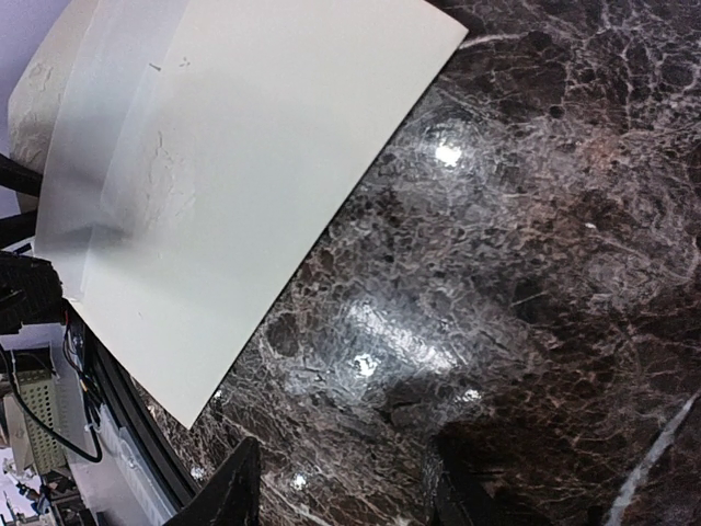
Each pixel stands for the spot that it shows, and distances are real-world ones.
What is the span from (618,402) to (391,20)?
0.393 ft

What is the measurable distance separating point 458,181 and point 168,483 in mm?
262

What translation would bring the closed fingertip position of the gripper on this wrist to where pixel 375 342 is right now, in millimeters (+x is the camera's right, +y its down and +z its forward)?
(10, -29, 13)

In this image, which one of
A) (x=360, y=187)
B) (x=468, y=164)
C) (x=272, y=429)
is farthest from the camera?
(x=272, y=429)

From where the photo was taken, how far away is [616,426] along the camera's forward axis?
0.065m

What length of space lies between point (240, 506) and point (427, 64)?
4.83 inches

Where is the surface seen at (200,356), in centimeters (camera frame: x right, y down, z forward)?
(-6.4, 4.3, 16.1)

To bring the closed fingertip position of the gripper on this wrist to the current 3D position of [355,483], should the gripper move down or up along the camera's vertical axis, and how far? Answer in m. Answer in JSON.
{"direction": "down", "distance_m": 0.022}

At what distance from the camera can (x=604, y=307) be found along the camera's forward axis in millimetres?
69

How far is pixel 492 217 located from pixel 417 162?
1.01 inches

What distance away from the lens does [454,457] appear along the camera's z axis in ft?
0.256

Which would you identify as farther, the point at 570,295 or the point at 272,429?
the point at 272,429

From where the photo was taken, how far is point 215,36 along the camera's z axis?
119mm

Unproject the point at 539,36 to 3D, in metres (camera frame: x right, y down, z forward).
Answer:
(0.051, -0.058, 0.074)

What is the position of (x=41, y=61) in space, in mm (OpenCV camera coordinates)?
(-148, -100, 126)

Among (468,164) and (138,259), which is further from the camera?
(138,259)

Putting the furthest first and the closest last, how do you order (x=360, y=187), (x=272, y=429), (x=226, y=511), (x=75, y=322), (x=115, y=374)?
(x=75, y=322) → (x=115, y=374) → (x=272, y=429) → (x=360, y=187) → (x=226, y=511)

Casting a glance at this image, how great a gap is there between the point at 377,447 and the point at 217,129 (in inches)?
4.83

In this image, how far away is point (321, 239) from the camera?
0.392 ft

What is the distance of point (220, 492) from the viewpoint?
0.214 feet

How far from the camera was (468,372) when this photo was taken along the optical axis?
8.9 cm

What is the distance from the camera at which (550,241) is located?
7.7cm

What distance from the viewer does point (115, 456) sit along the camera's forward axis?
11.12 inches

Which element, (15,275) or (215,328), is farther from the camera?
(215,328)

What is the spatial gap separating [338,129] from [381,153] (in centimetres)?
1.7

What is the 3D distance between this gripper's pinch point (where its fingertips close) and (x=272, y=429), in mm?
53

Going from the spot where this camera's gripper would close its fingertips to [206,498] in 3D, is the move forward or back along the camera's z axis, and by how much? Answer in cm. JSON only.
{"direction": "back", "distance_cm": 3.0}
